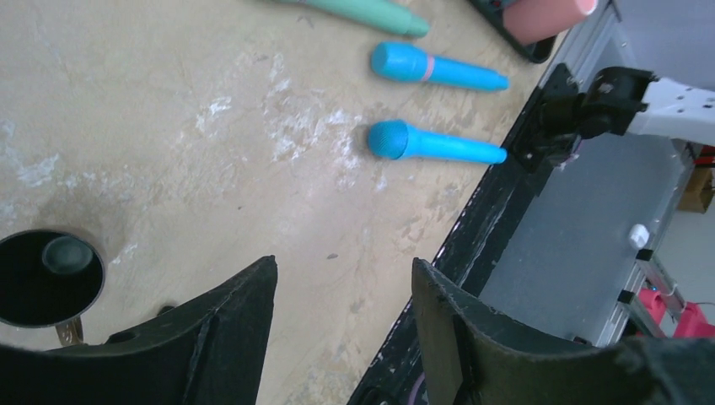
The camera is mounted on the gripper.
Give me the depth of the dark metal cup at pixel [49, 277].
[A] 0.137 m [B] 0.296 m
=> B
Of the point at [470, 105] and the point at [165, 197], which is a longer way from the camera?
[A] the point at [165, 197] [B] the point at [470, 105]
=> B
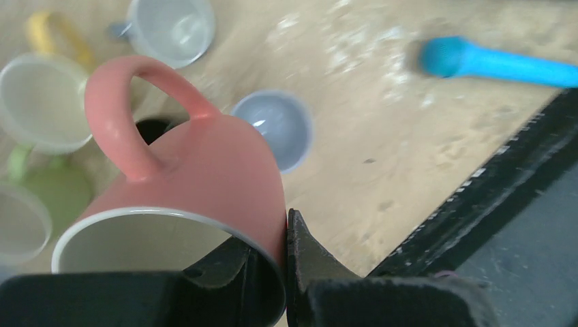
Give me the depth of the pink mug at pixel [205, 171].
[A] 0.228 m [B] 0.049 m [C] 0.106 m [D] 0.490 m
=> C
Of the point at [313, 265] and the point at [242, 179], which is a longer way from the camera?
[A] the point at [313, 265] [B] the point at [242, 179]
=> B
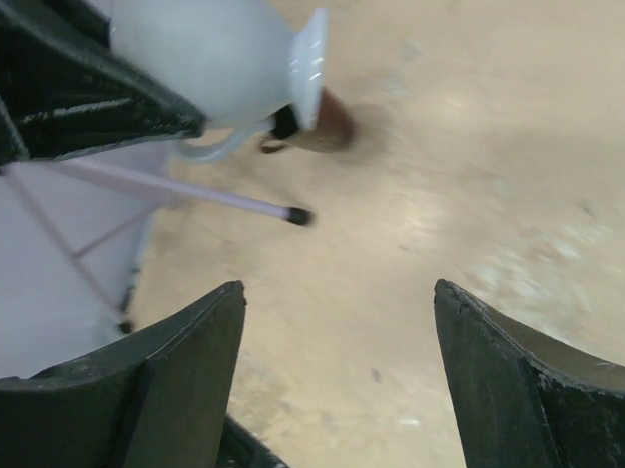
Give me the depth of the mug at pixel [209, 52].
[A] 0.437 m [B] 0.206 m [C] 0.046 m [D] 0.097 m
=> B
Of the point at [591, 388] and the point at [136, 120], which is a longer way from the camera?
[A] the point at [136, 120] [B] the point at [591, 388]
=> A
